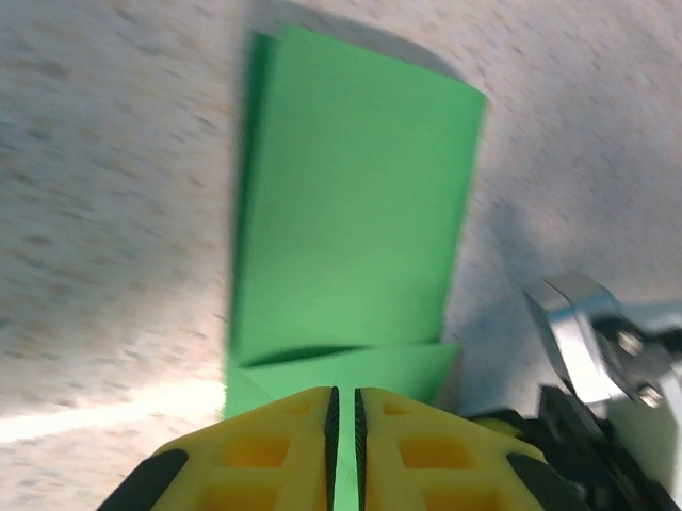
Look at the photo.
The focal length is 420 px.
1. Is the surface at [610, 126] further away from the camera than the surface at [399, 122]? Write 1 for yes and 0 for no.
1
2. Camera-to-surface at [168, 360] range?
12.0 cm
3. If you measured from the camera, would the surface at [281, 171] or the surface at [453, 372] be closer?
The surface at [281, 171]
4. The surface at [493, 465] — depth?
5.8 cm
